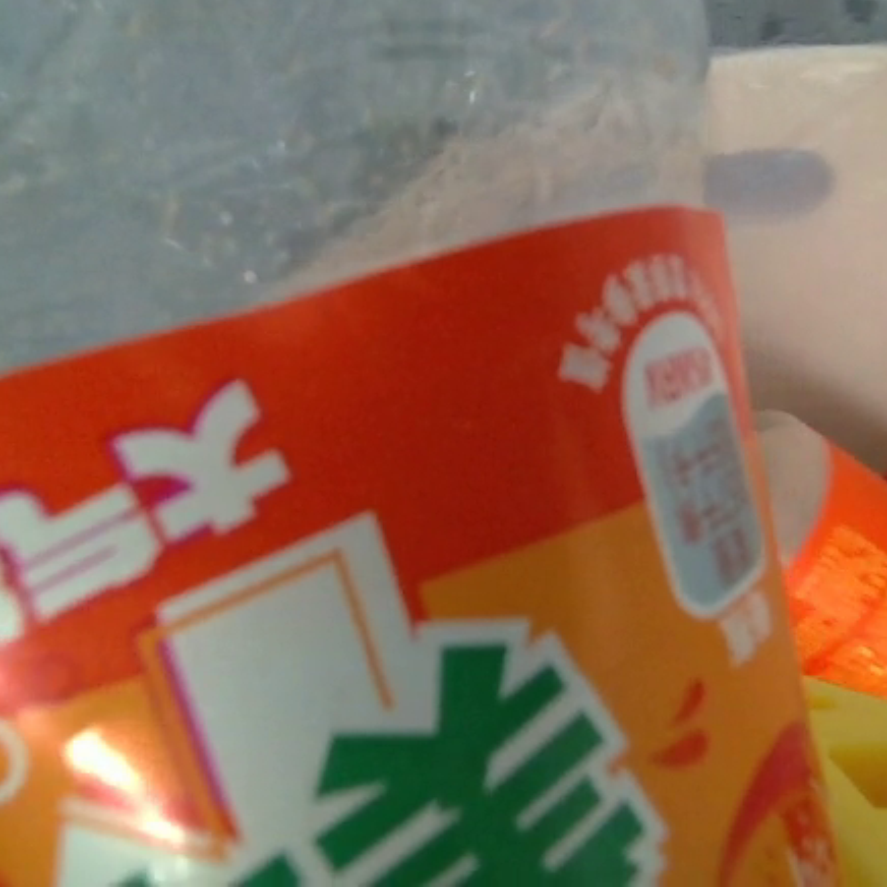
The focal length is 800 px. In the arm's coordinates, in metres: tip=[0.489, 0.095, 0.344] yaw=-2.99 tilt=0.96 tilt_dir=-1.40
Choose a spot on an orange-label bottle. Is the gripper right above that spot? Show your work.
Orange-label bottle: pixel (322, 582)
Going straight down, the gripper lands at: (485, 700)
Offset right in the image ≈ -0.008 m
Offset up in the image ≈ -0.003 m
Image right, in the arm's axes = (cos(yaw), sin(yaw)) = (cos(-2.99), sin(-2.99)) = (-0.989, -0.151)
Image up, in the arm's axes = (-sin(yaw), cos(yaw)) = (0.151, -0.989)
Move = offset right · image right + offset up · image up = -0.008 · (-0.989, -0.151) + (-0.003) · (0.151, -0.989) = (0.007, 0.004) m
Target = tip + move = (0.489, 0.095) + (0.007, 0.004) = (0.496, 0.099) m
Length of the move = √(0.007² + 0.004²) = 0.008 m
Lined up (within 0.02 m)? 0.008 < 0.02, so yes
